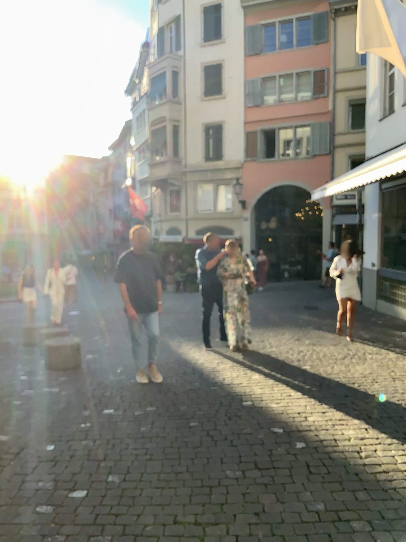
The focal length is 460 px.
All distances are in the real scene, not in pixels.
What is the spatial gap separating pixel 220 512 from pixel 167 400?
2.06 meters

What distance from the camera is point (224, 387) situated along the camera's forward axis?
16.1 feet

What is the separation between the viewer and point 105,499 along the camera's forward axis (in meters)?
2.66

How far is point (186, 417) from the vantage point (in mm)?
4039

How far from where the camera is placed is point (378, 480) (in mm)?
2801

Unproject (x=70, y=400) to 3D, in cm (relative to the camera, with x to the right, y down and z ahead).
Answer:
(-131, 133, 452)

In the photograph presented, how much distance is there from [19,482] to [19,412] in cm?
133

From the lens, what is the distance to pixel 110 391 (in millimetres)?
4801

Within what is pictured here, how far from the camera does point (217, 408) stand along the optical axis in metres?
4.23

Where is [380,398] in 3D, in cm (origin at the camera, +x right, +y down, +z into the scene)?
(173, 128, 442)

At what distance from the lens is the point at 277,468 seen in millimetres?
3000

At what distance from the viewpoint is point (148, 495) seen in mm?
2705

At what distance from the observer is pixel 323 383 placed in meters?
4.93

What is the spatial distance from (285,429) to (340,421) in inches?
20.2

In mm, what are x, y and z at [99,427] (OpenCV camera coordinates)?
(-858, 1356, 3820)
